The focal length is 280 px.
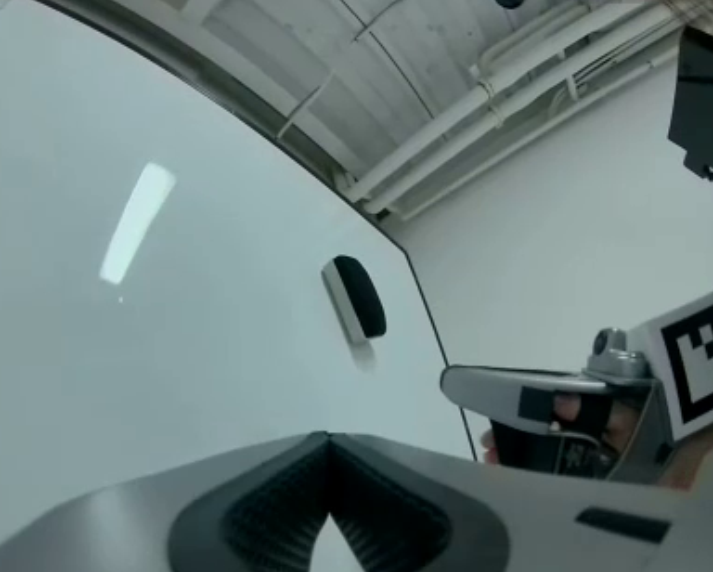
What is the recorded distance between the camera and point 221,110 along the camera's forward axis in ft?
1.211

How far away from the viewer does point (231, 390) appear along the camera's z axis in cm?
18.1

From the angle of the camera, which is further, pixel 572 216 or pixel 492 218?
pixel 492 218

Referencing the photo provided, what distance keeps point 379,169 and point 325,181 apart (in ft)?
3.391

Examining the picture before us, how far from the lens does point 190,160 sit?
0.260m

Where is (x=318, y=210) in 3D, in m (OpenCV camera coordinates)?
(-0.062, -0.127, 0.460)

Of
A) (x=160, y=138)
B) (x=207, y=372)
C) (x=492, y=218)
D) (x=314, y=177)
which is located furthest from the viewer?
(x=492, y=218)

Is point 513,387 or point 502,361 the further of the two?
point 502,361

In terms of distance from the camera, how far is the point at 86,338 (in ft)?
0.380

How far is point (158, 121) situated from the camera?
0.245 metres

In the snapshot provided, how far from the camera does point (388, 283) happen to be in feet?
1.842

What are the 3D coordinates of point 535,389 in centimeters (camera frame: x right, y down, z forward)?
(10.1, 5.6, 13.9)

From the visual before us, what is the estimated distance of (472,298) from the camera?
4.926 ft

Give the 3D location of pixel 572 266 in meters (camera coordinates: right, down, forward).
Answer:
(1.096, -0.110, 1.260)

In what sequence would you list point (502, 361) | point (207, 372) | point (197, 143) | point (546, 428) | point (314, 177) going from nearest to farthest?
point (546, 428), point (207, 372), point (197, 143), point (314, 177), point (502, 361)

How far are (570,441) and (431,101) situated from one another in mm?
1945

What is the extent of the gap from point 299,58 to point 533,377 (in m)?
1.677

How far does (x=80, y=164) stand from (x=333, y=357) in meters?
0.297

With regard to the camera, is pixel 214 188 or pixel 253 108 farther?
pixel 253 108

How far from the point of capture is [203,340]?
18.2 centimetres

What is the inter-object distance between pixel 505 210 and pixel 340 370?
1629 millimetres

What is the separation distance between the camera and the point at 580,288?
1210 mm

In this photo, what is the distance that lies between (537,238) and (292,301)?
1554 mm
